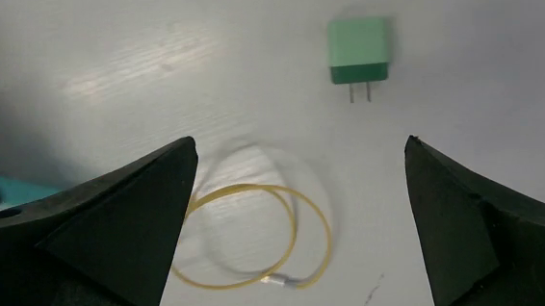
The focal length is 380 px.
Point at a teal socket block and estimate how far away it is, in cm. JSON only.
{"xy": [358, 45], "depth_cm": 26.2}
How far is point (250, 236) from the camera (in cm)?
31.3
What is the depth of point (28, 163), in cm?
30.2
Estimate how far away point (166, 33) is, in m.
0.286
